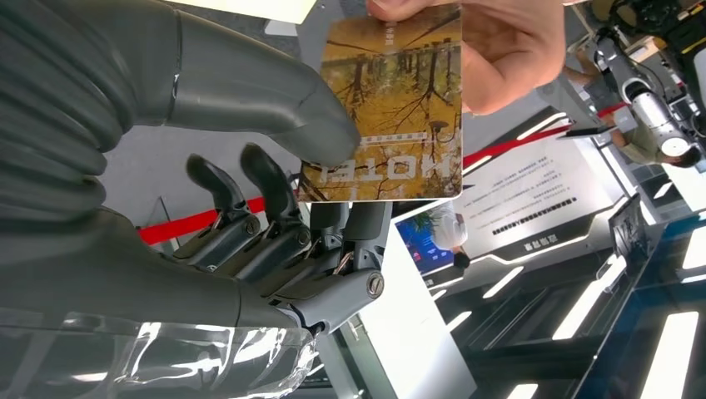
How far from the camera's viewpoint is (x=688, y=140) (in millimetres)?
1507

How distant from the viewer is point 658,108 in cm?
153.2

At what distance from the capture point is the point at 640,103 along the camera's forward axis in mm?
1567

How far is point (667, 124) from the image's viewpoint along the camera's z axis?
5.008ft

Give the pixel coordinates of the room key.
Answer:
(391, 100)

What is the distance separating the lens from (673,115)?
5.001ft

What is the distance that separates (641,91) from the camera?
5.126ft

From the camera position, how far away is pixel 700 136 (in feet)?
4.935
